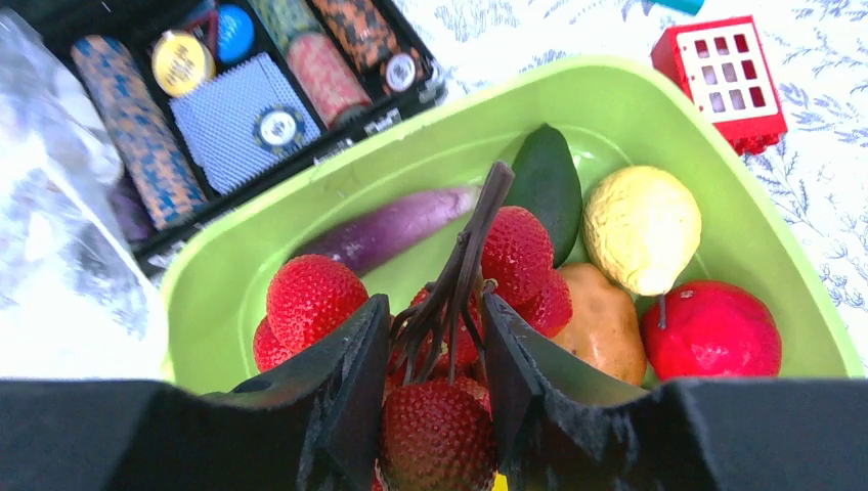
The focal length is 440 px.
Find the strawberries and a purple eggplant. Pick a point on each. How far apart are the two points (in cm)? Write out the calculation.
Strawberries: at (312, 297), depth: about 16.2 cm
Purple eggplant: at (394, 227), depth: about 30.2 cm
Offset in the image plane: about 3.7 cm
Depth offset = 30.2 - 16.2 = 14.0 cm
Total distance = sqrt(offset in the image plane^2 + depth offset^2) = sqrt(3.7^2 + 14.0^2) = 14.5 cm
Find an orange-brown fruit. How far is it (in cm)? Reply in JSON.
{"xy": [599, 327], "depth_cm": 26.5}
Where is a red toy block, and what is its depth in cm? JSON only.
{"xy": [722, 82], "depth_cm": 31.6}
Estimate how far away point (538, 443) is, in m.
0.066
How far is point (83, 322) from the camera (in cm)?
34.4
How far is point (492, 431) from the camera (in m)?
0.115
